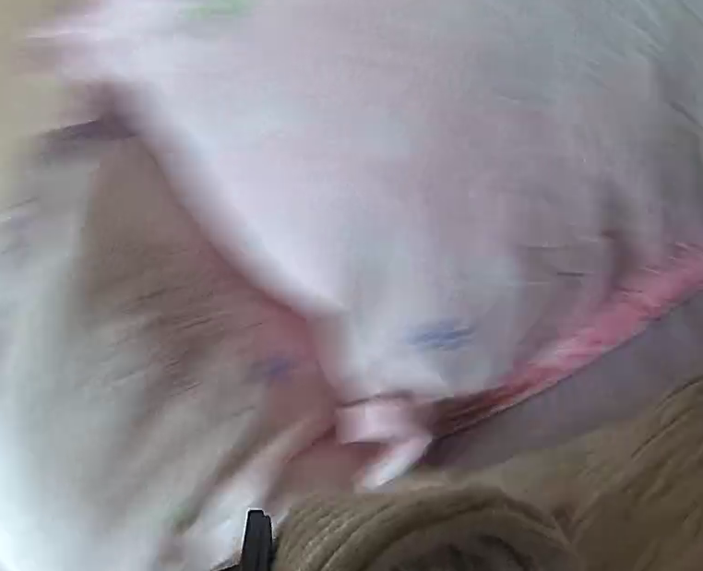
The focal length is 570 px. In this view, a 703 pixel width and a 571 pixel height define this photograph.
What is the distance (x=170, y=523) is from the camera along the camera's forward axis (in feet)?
1.178

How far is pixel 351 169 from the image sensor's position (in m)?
0.244

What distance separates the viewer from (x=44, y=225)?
33.6 cm

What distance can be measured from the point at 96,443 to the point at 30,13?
34.1 centimetres

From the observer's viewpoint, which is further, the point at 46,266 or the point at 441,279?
the point at 46,266

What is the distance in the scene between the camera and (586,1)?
184 millimetres

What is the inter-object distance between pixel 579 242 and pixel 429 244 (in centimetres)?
6.7

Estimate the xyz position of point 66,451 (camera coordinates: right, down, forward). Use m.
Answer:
(-0.201, 0.113, 0.355)

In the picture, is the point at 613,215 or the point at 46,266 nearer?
the point at 613,215

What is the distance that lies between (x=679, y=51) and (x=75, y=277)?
349 millimetres

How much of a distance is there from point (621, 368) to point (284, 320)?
7.91 inches

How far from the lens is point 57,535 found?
1.243 ft

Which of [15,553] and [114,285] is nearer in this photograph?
[114,285]

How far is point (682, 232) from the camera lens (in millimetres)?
232

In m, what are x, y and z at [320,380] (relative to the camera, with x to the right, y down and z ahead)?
(-0.019, 0.060, 0.356)

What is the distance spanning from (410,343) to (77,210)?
0.223 metres

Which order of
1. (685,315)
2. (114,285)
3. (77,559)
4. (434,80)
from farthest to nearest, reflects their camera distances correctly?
(77,559), (114,285), (685,315), (434,80)

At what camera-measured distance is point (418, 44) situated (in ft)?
0.691

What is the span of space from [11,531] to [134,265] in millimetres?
279

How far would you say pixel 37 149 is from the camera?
341 millimetres

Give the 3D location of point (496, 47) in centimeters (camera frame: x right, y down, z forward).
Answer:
(5.6, -9.3, 20.1)

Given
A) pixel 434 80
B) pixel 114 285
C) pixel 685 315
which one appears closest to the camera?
pixel 434 80

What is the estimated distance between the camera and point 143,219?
1.114ft
